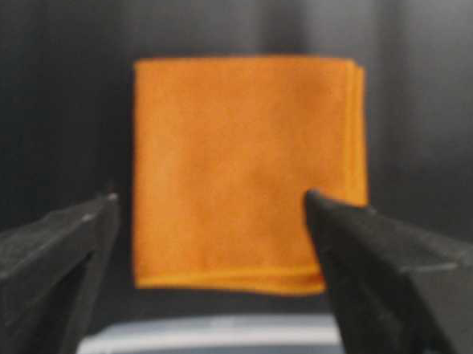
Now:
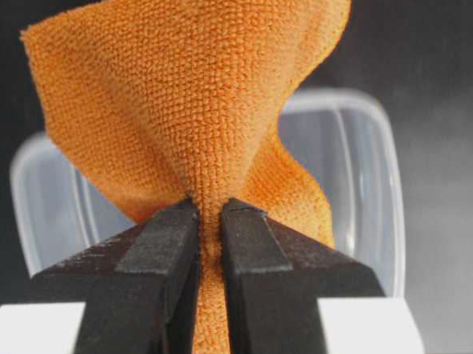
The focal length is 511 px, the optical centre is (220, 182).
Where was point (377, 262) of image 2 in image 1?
out of view
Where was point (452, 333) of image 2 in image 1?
out of view
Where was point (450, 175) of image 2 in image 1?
out of view
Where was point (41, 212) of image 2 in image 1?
out of view
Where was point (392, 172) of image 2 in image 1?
out of view
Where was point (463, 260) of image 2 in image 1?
out of view
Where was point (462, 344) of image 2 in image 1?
out of view
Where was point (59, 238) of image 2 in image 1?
out of view
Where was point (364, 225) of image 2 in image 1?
out of view
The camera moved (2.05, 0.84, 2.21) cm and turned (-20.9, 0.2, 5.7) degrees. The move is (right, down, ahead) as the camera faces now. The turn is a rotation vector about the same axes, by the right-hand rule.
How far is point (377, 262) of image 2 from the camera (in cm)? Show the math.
Match in image 1: out of view, so can't triangulate
Depth by eye: about 35.3 cm
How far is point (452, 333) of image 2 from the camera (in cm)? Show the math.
Match in image 1: out of view, so can't triangulate
Depth by eye: about 37.3 cm
